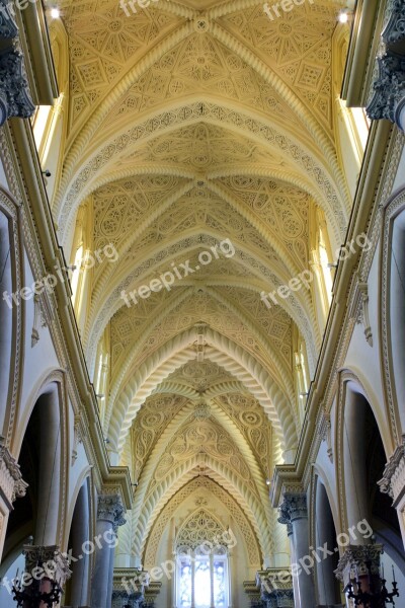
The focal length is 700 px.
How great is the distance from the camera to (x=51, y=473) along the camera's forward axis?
37.5ft

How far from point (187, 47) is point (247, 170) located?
282 centimetres

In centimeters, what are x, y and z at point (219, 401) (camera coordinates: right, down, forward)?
(54, 316, 2252)

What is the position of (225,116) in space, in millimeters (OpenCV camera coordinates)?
(450, -3710, 13766)

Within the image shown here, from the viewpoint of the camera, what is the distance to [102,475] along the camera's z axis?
15.5 m

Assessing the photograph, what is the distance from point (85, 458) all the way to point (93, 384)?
159cm

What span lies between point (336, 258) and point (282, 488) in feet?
19.9

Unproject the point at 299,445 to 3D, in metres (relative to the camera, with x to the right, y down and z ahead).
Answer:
(2.08, 3.04, 15.02)

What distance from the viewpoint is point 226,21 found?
12547 mm

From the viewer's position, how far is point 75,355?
1188cm

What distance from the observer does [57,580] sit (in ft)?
36.0

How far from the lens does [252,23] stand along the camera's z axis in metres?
12.5

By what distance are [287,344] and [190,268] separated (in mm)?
3105

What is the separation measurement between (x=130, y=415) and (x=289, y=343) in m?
4.37

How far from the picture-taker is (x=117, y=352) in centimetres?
1748

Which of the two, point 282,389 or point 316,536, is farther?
point 282,389

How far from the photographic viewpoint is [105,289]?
49.4ft

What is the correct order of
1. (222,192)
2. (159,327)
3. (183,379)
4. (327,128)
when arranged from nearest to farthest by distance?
(327,128), (222,192), (159,327), (183,379)

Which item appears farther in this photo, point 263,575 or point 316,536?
point 263,575

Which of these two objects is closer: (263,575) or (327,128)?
(327,128)

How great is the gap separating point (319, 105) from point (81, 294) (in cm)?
580

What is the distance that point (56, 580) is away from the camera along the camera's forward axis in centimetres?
1091

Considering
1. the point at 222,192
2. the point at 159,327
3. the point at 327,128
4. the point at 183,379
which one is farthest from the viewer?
the point at 183,379
